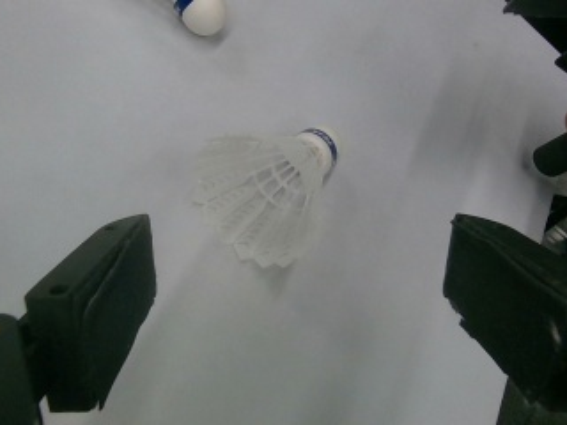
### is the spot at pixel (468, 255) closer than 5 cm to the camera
No.

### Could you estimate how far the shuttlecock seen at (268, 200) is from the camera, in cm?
20.1 cm.

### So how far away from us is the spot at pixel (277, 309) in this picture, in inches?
7.3 in.

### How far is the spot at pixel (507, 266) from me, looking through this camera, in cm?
7.2 cm.

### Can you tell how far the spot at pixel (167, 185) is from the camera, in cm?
18.4 cm.

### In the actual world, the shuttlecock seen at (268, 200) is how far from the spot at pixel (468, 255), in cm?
12.9 cm.

